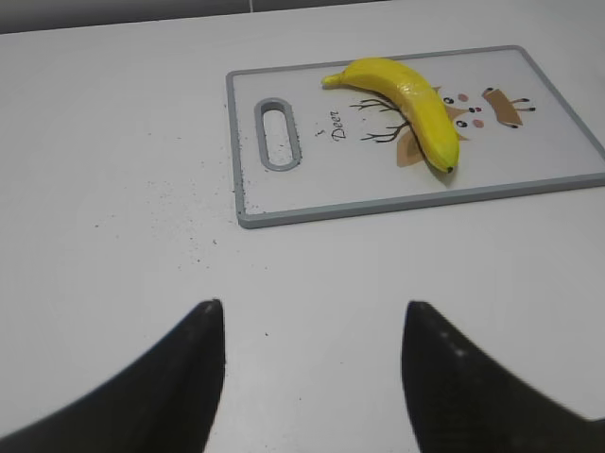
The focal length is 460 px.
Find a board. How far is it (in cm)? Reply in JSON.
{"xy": [311, 179], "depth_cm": 43.5}
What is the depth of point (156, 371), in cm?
8.2
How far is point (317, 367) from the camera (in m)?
0.329
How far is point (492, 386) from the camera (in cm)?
8.0
